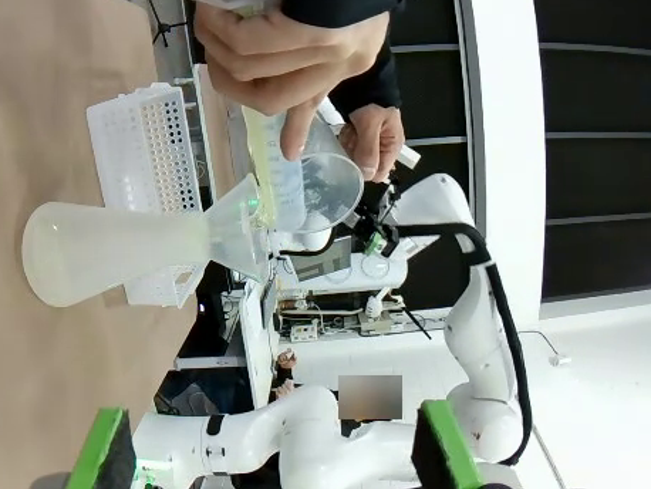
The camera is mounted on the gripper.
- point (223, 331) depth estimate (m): 2.7
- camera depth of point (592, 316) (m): 5.0
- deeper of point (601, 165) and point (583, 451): point (601, 165)
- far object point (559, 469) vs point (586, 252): point (586, 252)
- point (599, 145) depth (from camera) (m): 4.5
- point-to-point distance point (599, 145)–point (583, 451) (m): 2.8
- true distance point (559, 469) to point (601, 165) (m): 2.9
